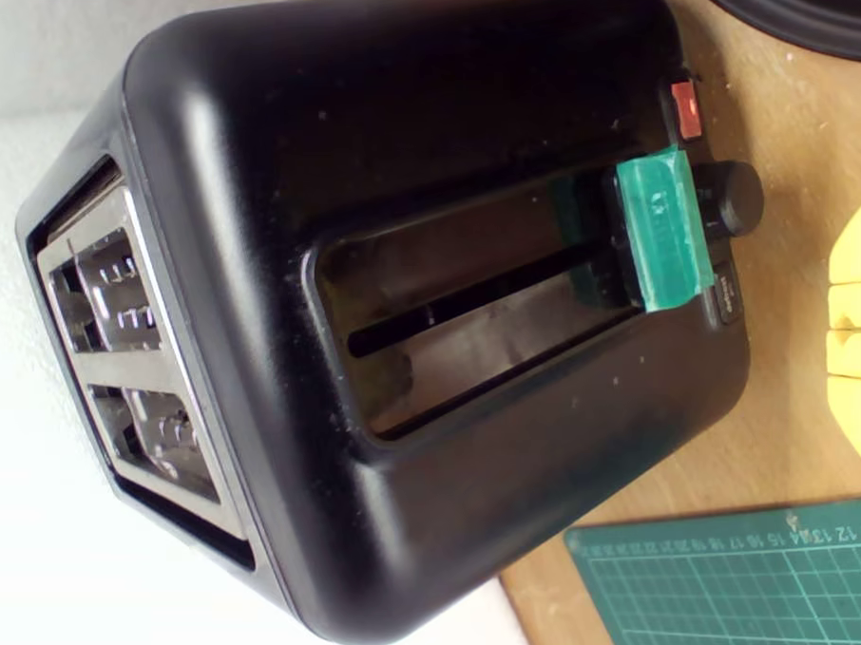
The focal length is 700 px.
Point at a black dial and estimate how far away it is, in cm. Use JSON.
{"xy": [729, 198], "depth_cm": 32.2}
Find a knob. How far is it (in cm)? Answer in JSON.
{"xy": [662, 229], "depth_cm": 29.4}
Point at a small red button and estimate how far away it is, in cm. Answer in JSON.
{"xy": [687, 109], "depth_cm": 33.7}
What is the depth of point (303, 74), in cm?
22.8
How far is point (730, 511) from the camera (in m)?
0.45
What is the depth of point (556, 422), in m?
0.28
